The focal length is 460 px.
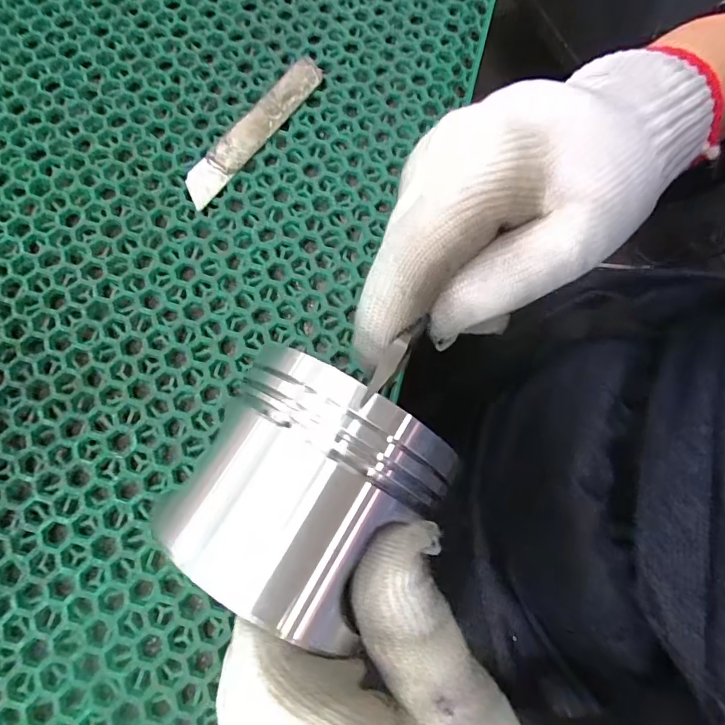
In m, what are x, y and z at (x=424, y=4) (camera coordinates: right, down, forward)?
(0.036, -0.208, 0.270)

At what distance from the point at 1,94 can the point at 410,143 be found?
0.215 meters

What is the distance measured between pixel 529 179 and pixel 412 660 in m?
0.136

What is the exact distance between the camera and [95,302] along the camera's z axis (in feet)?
0.707

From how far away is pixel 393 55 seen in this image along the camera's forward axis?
259 millimetres

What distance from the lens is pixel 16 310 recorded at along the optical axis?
21.3cm

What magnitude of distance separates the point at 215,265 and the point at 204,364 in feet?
0.163

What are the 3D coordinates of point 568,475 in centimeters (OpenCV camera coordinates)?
(12.1, 6.6, 27.1)

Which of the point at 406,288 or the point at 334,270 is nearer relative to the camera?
the point at 406,288

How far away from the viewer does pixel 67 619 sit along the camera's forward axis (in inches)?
7.19

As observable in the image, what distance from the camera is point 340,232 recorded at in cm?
23.1

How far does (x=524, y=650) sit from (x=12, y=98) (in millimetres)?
438

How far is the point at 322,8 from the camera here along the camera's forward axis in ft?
0.872

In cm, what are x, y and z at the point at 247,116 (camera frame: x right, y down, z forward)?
(-6.0, -12.8, 24.2)

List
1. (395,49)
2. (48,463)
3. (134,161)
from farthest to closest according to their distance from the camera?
1. (395,49)
2. (134,161)
3. (48,463)

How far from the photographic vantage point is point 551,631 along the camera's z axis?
0.286 m

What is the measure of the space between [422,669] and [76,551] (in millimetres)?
149

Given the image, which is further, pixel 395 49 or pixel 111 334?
pixel 395 49

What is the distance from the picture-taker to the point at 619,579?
0.247 meters

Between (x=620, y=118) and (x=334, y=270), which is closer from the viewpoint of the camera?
(x=620, y=118)

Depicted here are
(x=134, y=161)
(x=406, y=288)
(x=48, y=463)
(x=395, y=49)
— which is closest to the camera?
(x=406, y=288)

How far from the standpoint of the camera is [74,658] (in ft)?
0.590

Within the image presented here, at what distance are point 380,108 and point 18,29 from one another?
0.665 ft
